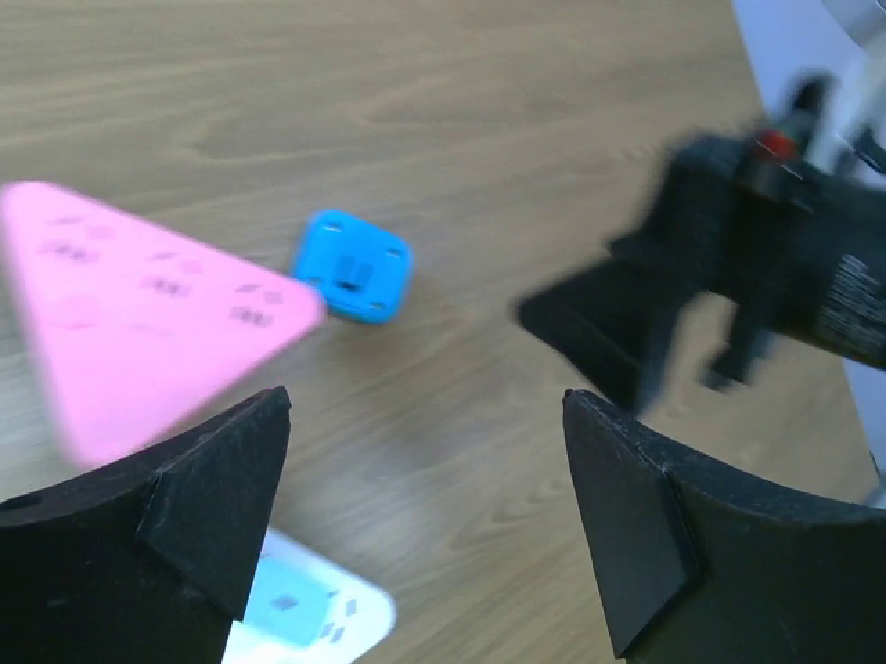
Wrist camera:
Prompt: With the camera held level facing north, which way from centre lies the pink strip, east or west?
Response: West

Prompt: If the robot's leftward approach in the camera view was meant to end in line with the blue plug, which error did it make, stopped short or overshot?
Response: Stopped short

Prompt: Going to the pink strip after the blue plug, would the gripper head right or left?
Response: Left

